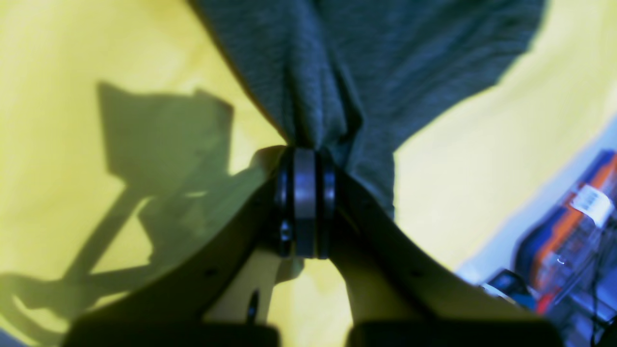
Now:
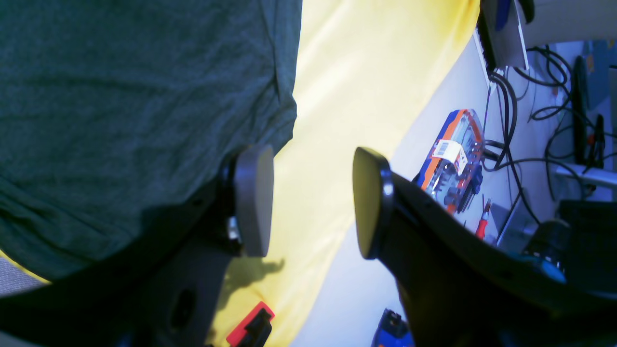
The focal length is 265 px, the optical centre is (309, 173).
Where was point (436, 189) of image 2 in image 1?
[561, 253]
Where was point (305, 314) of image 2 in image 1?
out of view
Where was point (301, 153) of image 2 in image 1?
[440, 160]
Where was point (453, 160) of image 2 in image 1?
[597, 222]
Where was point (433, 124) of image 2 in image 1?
[589, 160]
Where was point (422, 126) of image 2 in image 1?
[579, 160]
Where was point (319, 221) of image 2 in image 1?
hidden
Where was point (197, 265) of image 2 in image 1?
on the gripper
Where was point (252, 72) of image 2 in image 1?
out of view
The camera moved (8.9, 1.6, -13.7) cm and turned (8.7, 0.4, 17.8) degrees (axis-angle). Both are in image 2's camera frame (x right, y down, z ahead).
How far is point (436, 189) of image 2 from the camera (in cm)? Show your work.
Match in image 1: (561, 253)
Lens distortion: small
Corrected for the turn = (561, 253) rotated by (-8.7, -0.4, -17.8) degrees = (585, 212)
Disparity in x = 585 - 436 = 149 px
Pixels from centre = 585 - 309 = 276 px
Depth = (focal length * move right - pixels from centre * move ahead) / disparity = (265 * 8.9 - 276 * (-13.7)) / 149 = (2358.5 - (-3781.2)) / 149 = 6139.7 / 149 = 41.2 cm
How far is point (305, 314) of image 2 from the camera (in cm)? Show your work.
Match in image 1: out of view, so can't triangulate
Estimated depth ~ 32.6 cm
